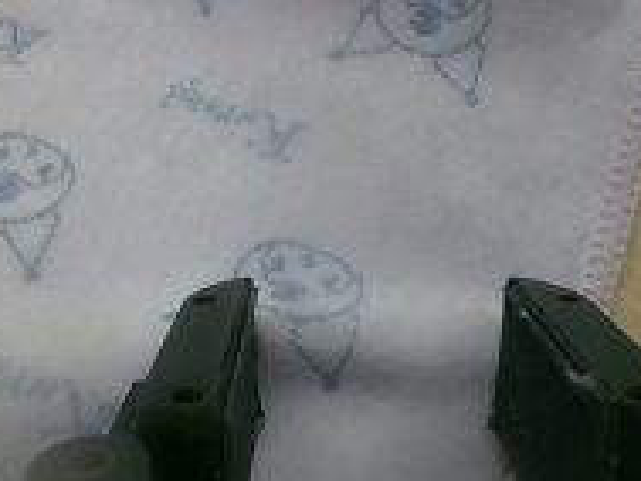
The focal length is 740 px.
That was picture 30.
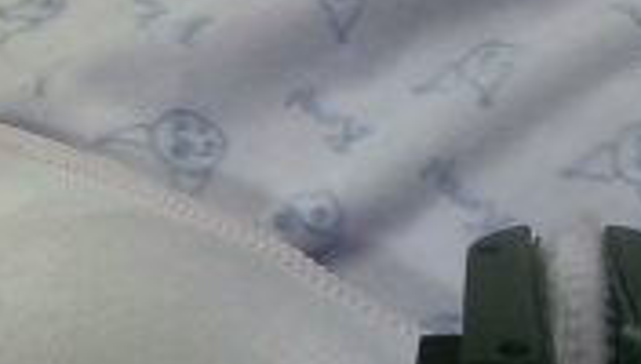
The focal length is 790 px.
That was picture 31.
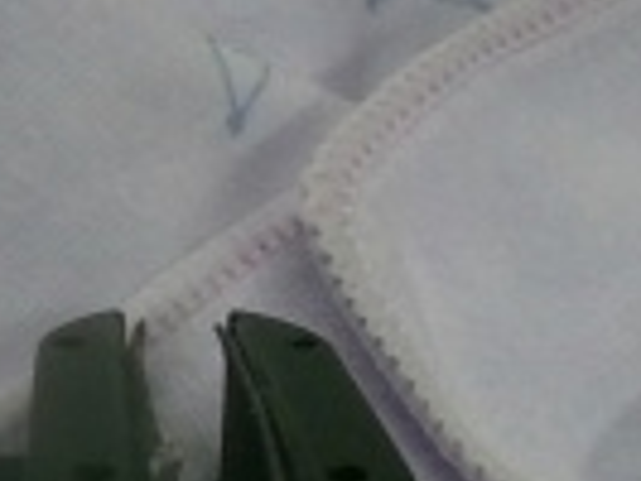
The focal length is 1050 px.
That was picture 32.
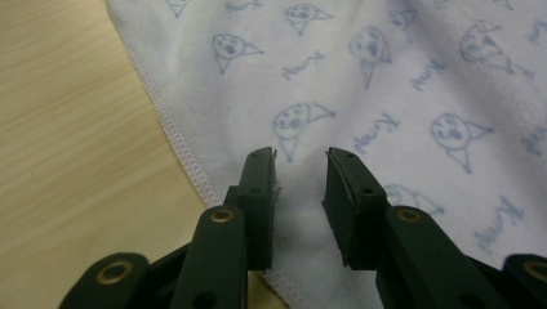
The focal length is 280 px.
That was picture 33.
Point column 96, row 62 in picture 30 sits 14.6 cm from the camera.
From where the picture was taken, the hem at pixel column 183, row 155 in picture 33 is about 10.7 cm away.
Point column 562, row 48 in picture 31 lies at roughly 17.9 cm from the camera.
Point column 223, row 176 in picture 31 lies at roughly 20.3 cm from the camera.
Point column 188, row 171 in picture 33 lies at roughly 10.7 cm from the camera.
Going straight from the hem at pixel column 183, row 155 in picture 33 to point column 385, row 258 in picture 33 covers 7.7 cm.
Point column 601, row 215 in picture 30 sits 11.2 cm from the camera.
